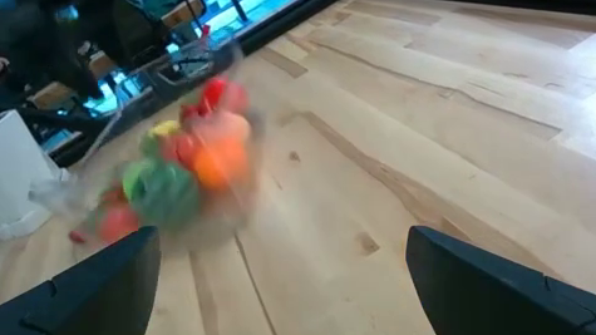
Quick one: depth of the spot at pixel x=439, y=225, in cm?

27.0

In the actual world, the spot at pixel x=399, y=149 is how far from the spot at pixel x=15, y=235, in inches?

20.6

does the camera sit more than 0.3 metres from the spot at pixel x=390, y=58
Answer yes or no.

Yes

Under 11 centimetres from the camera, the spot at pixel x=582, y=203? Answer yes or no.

No

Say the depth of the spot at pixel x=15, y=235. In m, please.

0.530

